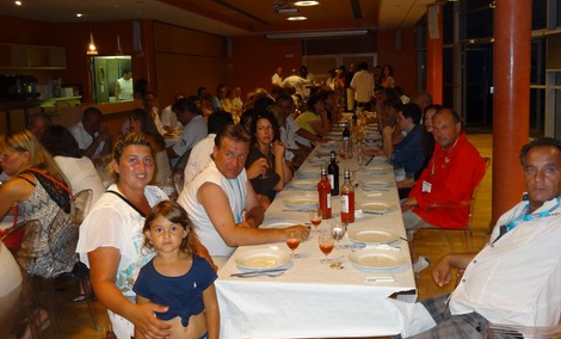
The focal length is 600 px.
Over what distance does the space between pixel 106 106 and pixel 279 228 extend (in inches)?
297

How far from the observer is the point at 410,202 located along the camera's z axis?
14.4 feet

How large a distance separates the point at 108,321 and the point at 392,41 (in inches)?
692

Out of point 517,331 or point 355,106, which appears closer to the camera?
point 517,331

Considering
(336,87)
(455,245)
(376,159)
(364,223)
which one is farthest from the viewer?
(336,87)

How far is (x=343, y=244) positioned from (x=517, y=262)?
0.79 metres

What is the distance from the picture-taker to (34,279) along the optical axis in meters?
3.19

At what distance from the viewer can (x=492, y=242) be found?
2469 millimetres

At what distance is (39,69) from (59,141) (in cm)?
1004

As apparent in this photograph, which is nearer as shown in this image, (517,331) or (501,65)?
(517,331)

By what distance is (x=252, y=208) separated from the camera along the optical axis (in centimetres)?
347

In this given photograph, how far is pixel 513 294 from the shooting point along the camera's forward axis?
2209 mm

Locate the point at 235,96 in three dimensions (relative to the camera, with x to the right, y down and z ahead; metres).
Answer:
(-1.07, -1.75, 14.32)

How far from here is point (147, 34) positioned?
13.3 m

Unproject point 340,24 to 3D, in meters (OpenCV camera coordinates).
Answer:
(1.77, -4.25, 17.75)

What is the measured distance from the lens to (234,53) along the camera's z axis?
64.7ft

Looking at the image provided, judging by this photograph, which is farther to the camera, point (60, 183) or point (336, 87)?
point (336, 87)

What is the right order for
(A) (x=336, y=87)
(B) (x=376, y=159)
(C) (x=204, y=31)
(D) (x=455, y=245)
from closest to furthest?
(D) (x=455, y=245), (B) (x=376, y=159), (A) (x=336, y=87), (C) (x=204, y=31)

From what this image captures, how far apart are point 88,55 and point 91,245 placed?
1238 cm

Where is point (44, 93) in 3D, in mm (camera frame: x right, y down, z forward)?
(-4417, -1420, 11176)

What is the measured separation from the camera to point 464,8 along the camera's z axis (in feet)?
49.2

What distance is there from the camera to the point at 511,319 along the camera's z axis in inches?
86.5

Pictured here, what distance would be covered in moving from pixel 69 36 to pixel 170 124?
532 centimetres
